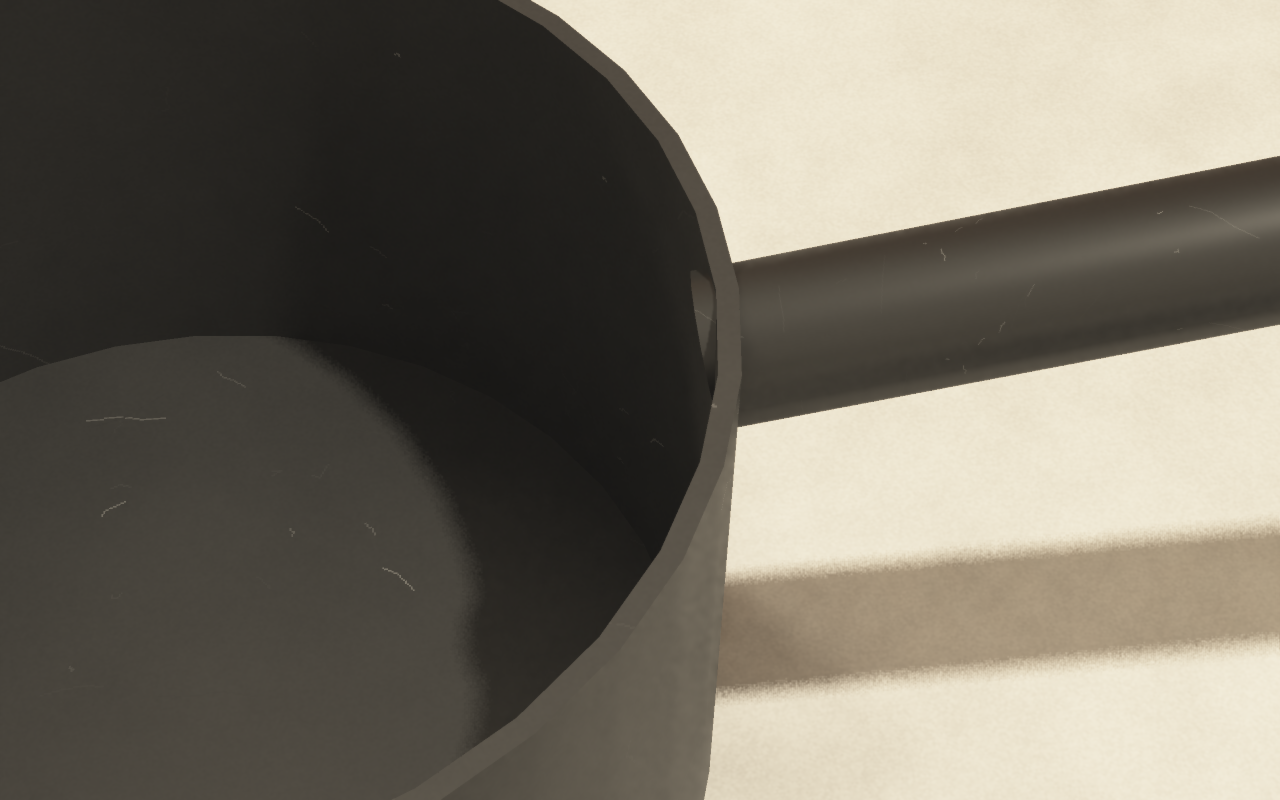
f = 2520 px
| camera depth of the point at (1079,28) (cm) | 49.8 |
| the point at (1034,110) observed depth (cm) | 48.4 |
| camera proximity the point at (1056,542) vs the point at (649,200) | point at (649,200) |
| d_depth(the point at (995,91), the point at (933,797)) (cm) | 10.0 |
